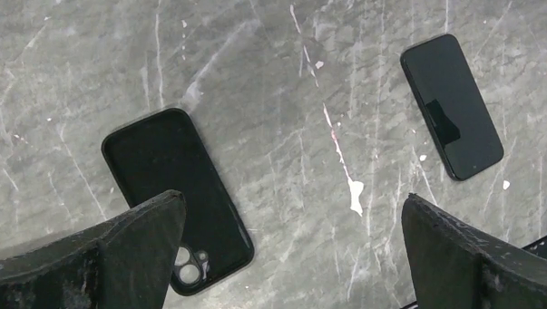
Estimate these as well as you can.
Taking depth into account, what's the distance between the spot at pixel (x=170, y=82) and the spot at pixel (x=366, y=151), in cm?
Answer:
about 19.4 centimetres
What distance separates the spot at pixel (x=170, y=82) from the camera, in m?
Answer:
about 0.352 metres
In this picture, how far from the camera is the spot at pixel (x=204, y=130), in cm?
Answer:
about 35.5 centimetres
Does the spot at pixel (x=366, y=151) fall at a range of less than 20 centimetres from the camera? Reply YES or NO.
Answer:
NO
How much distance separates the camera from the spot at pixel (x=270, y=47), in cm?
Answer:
about 36.9 centimetres
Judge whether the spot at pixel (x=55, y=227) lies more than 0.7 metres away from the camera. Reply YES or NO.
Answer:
NO
